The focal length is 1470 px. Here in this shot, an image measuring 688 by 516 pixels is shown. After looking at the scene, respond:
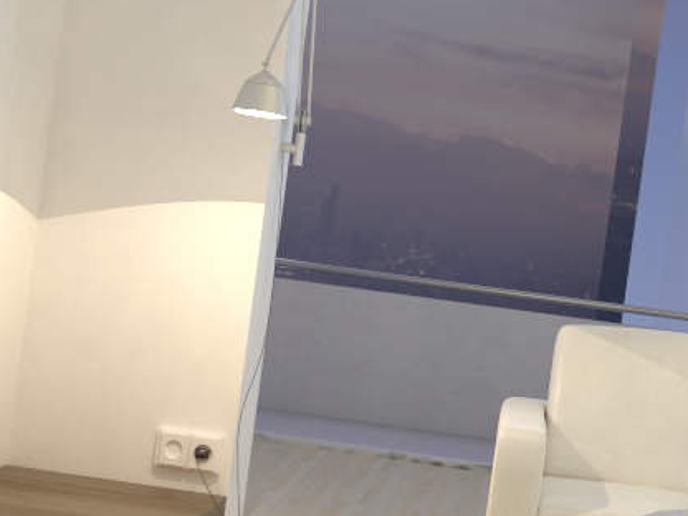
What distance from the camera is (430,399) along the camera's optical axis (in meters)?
8.23

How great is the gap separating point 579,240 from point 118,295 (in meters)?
9.66

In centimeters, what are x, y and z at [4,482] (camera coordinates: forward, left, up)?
(438, 100, -66)

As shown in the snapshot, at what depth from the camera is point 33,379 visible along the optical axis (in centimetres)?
468

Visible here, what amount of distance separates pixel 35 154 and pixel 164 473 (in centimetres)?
107

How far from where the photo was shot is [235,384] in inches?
181

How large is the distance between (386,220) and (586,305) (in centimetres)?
461

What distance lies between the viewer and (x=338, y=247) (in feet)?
40.6

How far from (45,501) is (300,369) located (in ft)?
13.8

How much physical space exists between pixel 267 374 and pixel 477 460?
1.62 meters

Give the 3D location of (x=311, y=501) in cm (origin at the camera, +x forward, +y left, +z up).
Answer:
(564, 12, -94)

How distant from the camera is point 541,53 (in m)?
13.4

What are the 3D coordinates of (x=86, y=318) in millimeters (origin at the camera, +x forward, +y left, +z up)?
(4661, 807, -191)

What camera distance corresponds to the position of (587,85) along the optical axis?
13.8 meters

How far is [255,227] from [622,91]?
9.97 meters

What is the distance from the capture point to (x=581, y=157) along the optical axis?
1379 cm

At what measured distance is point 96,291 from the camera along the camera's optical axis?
15.3 ft

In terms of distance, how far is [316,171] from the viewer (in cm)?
1220
